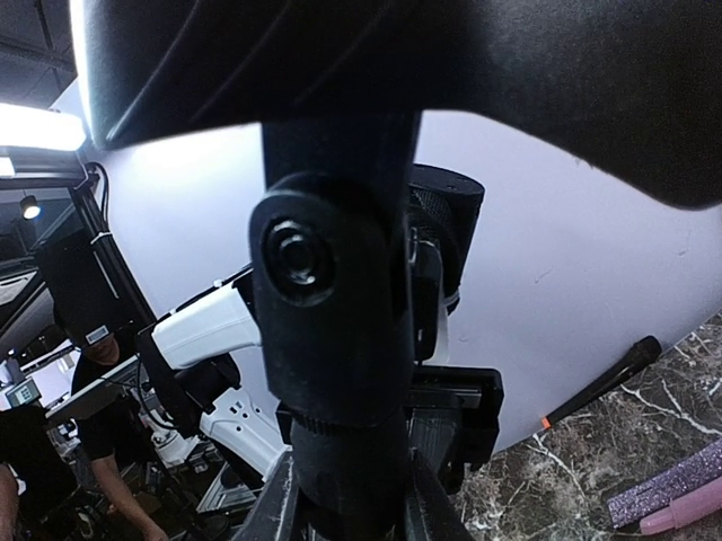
* **measured depth of the surface at (467, 125):** 50.2 cm.
* **measured distance the surface at (623, 264) to the surface at (615, 467):** 31.3 cm.
* **depth reading for the surface at (524, 70):** 3.5 cm.
* **estimated depth of the surface at (623, 264):** 51.0 cm.
